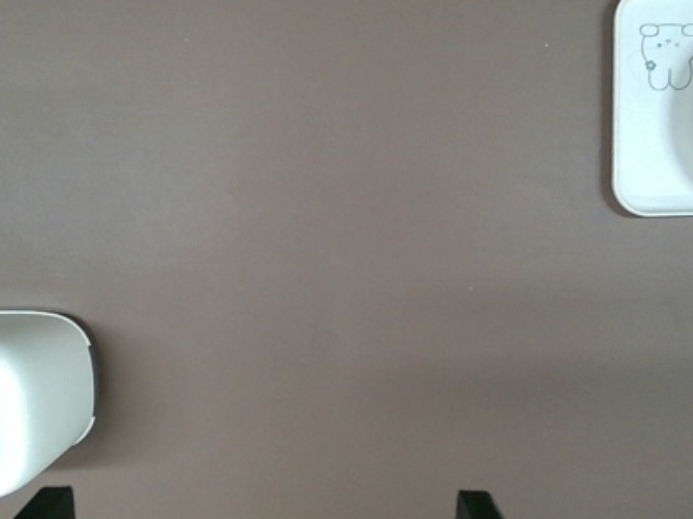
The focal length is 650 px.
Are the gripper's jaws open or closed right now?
The gripper is open, with its two dark tips spread well apart.
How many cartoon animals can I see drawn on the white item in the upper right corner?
There is one cartoon animal drawn on it.
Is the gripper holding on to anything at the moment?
No, there is nothing held between the gripper's tips.
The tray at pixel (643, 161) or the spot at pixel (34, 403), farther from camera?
the tray
